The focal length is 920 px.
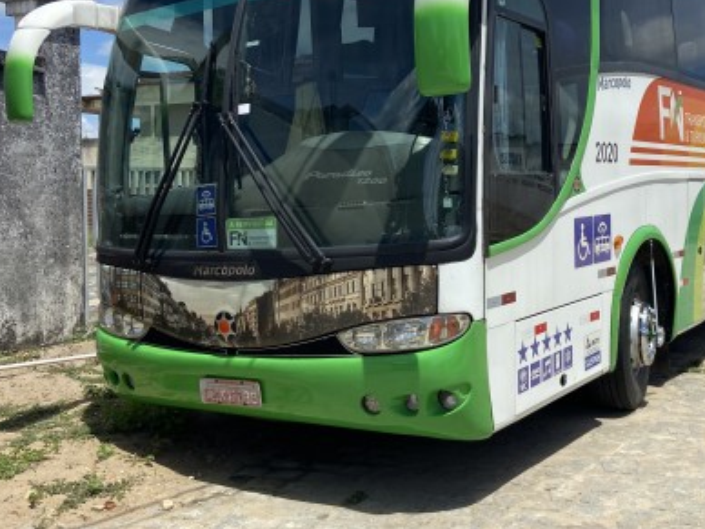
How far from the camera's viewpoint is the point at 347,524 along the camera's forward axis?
179 inches

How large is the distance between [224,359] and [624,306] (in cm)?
281

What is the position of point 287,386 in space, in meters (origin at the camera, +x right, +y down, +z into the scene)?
(-0.32, 0.61, 4.69)

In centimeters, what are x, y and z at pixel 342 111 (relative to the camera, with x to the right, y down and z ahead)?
(-5, -77, 462)

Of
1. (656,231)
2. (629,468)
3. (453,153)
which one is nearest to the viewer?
(453,153)

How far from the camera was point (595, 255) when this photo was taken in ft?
18.5

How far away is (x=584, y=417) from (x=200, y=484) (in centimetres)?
270

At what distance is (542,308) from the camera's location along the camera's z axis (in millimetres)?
4987

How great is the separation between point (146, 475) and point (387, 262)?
6.69ft

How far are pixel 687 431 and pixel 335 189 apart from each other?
119 inches

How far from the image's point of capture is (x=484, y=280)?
14.5 feet

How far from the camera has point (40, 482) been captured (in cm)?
526

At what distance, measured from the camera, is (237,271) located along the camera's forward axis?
478 cm

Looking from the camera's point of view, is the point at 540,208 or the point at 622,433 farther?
the point at 622,433

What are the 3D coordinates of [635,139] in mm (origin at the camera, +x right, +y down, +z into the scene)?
(1992, -883, 6305)

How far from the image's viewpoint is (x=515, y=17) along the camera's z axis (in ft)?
15.7

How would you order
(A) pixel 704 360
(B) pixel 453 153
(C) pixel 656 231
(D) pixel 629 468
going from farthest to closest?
(A) pixel 704 360 > (C) pixel 656 231 > (D) pixel 629 468 > (B) pixel 453 153

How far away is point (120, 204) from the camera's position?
5.53 metres

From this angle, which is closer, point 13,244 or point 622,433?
point 622,433

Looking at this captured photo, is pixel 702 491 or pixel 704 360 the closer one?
pixel 702 491

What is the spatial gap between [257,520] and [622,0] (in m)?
4.17

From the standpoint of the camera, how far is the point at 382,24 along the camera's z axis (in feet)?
15.1

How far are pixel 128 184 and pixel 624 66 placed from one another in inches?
133
